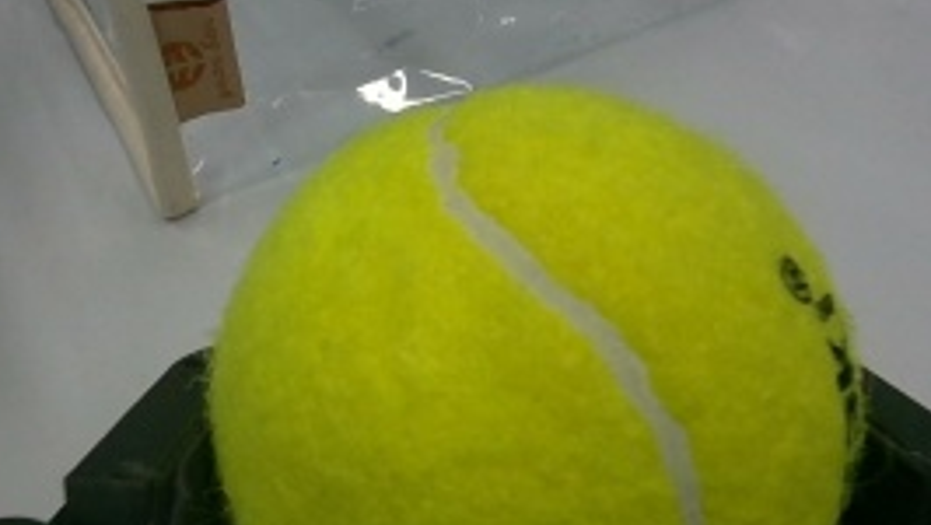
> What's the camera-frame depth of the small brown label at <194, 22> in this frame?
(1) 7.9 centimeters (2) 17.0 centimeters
(2) 17.0 centimeters
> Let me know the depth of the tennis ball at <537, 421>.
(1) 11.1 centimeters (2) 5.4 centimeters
(2) 5.4 centimeters
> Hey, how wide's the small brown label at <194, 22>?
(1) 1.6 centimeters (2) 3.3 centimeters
(1) 1.6 centimeters
